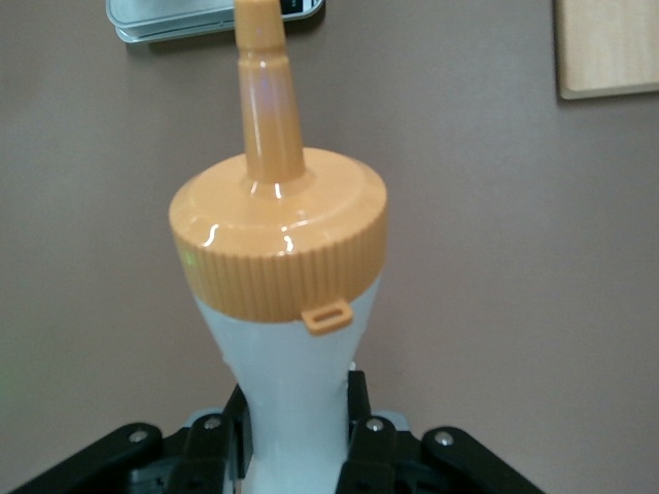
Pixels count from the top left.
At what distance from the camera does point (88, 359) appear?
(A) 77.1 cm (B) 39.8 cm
B

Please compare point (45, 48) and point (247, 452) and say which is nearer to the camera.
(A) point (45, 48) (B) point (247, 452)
B

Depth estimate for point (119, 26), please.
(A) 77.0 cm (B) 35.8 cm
B

